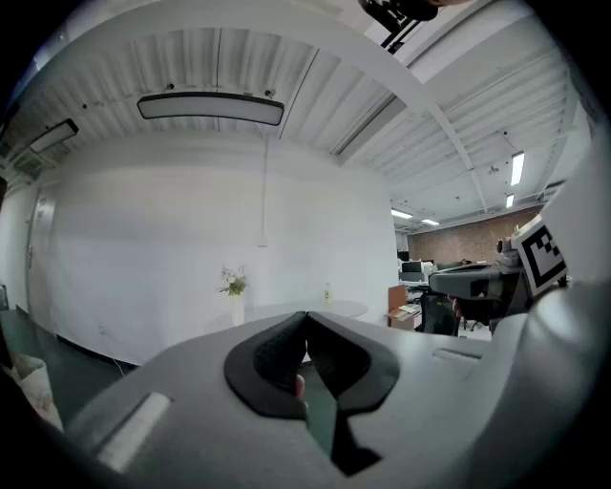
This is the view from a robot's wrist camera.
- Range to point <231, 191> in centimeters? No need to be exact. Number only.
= 124
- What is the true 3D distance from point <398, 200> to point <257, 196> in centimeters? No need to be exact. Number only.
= 352
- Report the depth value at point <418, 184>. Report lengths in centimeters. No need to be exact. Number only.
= 246
